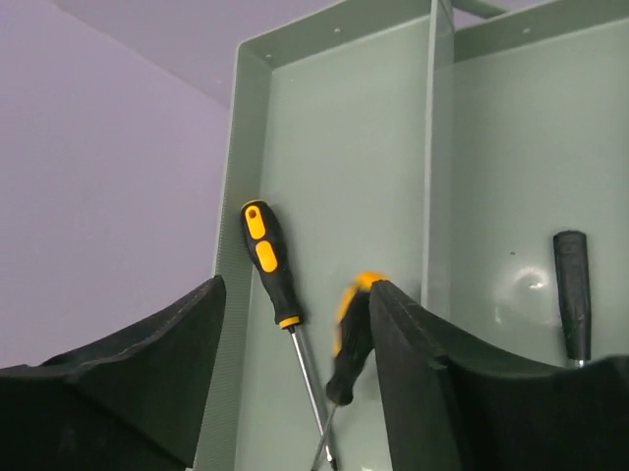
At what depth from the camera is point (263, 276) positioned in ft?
0.936

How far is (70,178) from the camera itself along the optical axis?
0.413 metres

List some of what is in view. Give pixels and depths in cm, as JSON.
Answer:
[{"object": "yellow screwdriver", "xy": [270, 265], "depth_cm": 28.2}]

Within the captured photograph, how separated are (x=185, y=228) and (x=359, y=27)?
35.2 centimetres

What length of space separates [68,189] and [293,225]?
27.6 centimetres

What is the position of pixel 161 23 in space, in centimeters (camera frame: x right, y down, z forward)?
(-17.0, -23.8, 41.8)

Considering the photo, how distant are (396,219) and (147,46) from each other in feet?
1.301

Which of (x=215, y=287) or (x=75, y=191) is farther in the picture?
(x=75, y=191)

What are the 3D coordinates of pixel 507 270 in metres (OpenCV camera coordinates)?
(0.134, 0.021, 0.270)

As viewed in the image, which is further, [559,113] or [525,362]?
[559,113]

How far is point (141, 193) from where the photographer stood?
478 mm

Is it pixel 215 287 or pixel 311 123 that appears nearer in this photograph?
pixel 215 287

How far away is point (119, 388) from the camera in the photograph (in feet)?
0.226

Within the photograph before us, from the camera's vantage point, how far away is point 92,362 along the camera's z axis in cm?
7.0

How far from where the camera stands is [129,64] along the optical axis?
47.2 cm

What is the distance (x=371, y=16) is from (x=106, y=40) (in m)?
0.343

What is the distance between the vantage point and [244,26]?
16.42 inches

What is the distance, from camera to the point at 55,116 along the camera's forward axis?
403 mm
